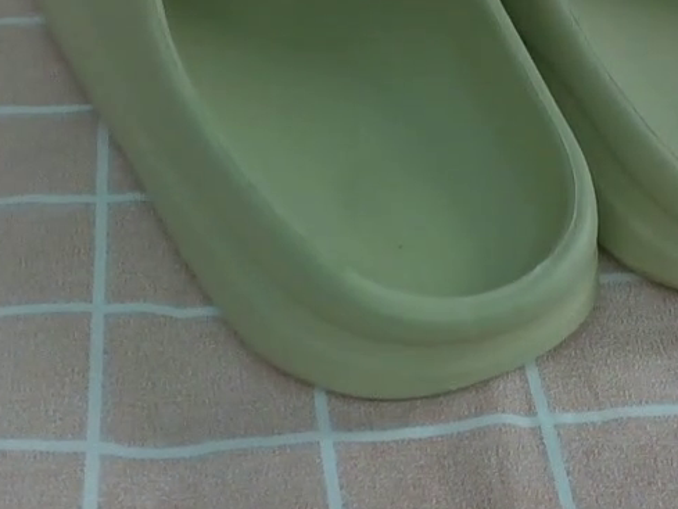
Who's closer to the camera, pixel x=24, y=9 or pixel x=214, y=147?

Pixel x=214, y=147

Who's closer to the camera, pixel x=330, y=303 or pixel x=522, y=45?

Pixel x=330, y=303

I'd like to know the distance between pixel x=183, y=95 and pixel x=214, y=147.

Approximately 17mm

